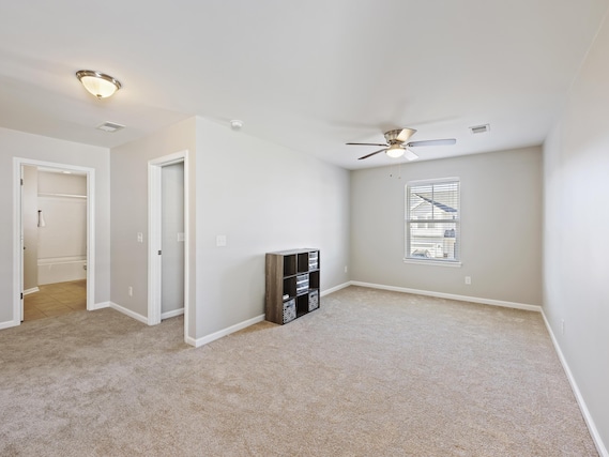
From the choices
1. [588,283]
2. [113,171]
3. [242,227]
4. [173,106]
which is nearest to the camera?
[588,283]

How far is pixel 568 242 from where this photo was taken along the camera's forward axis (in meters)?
2.64

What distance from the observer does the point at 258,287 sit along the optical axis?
13.1ft

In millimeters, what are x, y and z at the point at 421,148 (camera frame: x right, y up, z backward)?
(1794, 1237, -4600)

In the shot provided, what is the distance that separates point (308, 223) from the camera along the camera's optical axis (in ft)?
16.5

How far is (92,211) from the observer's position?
4338mm

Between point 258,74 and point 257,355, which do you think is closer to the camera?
point 258,74

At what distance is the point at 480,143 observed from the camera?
14.2ft

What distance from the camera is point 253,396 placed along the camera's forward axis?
2.28 m

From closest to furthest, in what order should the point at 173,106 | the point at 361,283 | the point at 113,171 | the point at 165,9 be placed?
the point at 165,9, the point at 173,106, the point at 113,171, the point at 361,283

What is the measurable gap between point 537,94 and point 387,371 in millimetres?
2848

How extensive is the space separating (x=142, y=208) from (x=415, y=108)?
3547mm

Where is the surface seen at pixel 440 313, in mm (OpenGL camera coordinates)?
(2006, -1250, -4421)

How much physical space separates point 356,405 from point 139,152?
3.93 m

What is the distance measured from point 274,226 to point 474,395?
9.66 ft

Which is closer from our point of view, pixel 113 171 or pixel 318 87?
pixel 318 87

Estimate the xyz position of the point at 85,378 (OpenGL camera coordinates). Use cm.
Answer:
(-188, -128, -249)

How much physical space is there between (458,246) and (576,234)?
2819 millimetres

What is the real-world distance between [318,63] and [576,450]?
2.97 m

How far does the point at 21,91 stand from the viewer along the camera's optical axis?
2562 millimetres

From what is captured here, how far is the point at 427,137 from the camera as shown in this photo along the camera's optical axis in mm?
4003

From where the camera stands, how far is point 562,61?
2175mm

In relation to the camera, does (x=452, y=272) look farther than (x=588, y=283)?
Yes
